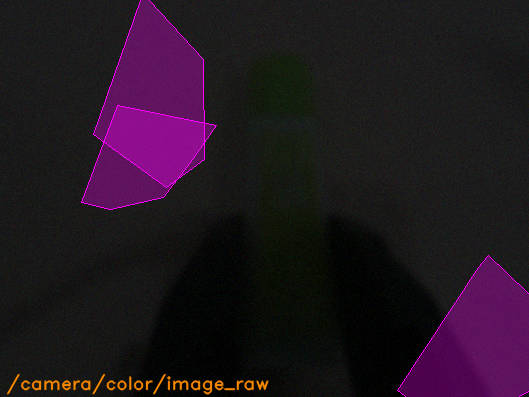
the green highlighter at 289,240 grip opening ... 2 centimetres.
